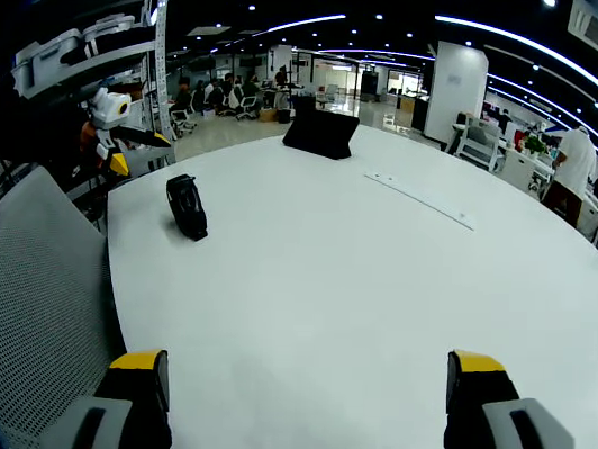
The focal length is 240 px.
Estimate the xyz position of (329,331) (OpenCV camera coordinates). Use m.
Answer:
(0.033, 0.113, 0.234)

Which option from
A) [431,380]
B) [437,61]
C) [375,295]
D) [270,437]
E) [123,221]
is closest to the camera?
[270,437]

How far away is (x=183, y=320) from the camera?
0.234m

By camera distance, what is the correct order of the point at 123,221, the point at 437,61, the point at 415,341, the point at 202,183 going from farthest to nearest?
the point at 437,61
the point at 202,183
the point at 123,221
the point at 415,341

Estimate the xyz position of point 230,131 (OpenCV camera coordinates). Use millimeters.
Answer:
(-1180, -1650, 3837)

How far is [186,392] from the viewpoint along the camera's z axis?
0.541 feet

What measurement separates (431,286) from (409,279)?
0.111 feet

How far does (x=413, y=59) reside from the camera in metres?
4.396

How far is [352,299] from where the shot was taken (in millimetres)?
270

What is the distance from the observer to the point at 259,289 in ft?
0.915

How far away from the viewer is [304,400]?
171 mm

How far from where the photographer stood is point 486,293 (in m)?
0.270

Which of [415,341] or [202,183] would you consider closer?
[415,341]

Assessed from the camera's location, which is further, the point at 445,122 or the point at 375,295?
the point at 445,122

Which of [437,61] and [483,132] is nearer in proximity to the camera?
[483,132]

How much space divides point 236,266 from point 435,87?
5318 mm

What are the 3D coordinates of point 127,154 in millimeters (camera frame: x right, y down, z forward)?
(-879, -379, 961)

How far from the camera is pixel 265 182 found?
52.5cm

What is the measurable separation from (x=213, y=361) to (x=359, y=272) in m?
0.212

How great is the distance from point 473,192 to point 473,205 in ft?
0.334

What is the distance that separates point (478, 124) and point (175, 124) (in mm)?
4571

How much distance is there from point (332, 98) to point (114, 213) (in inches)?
219.42

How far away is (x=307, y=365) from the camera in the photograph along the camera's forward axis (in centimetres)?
20.1
